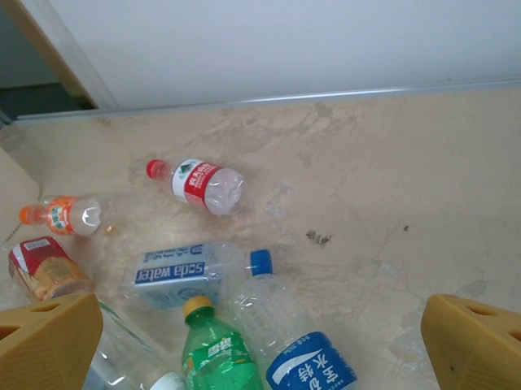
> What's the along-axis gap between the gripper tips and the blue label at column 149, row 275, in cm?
19 cm
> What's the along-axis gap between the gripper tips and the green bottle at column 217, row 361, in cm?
11 cm
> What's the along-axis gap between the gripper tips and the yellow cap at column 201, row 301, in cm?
18 cm
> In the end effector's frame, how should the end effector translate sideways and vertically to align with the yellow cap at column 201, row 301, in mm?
Left 62 mm, down 175 mm
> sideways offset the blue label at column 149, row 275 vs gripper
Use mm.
Left 117 mm
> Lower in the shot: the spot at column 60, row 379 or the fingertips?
The spot at column 60, row 379
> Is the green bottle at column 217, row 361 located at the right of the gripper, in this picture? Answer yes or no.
No
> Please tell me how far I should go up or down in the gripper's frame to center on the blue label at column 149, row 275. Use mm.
Down 156 mm
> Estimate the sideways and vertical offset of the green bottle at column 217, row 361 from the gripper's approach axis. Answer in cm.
Left 4 cm, down 17 cm
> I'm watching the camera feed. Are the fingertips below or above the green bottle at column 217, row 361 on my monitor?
Above
